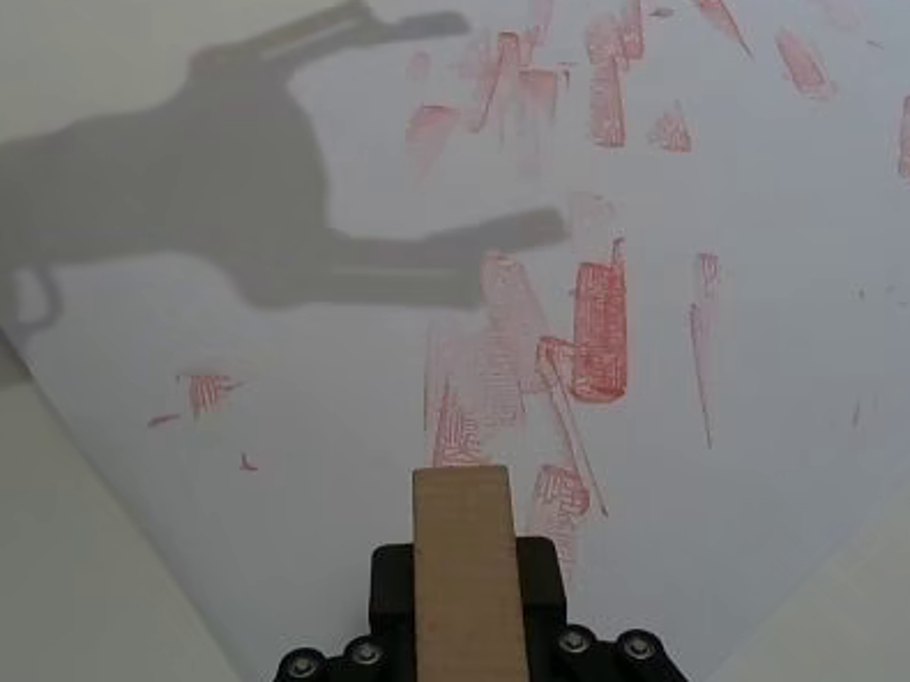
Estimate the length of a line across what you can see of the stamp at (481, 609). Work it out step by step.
True size ≈ 1.8 cm
Opposite edges: (414, 613), (524, 608)
Size in the image = √((524 - 414)² + (613 - 608)²) = 110 px
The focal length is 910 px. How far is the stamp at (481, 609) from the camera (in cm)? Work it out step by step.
Distance from the camera = focal length · true size / size in the image = 910 · 1.8 / 110 = 14.9 cm
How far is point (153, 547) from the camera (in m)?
0.20
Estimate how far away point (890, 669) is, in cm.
18.6
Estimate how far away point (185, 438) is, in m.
0.21
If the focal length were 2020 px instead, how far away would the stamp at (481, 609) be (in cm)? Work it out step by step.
Distance from the camera = focal length · true size / size in the image = 2020 · 1.8 / 110 = 33.1 cm
